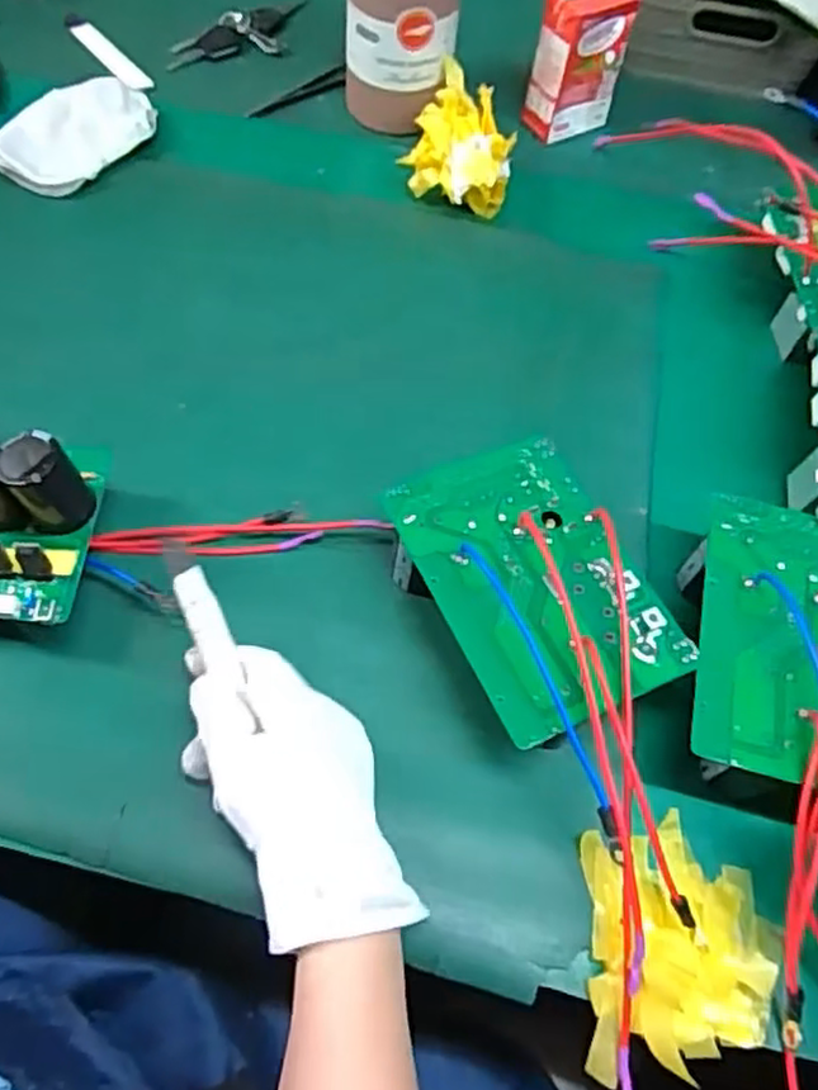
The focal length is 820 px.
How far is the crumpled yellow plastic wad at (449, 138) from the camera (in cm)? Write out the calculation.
Opposite edges: (462, 67), (408, 189)
True size ≈ 10.7 cm
Size in pixels = sqrt((462 - 408)^2 + (189 - 67)^2) = 133 px
Depth = focal length * true size / size in pixels = 820 * 10.7 / 133 = 66.0 cm
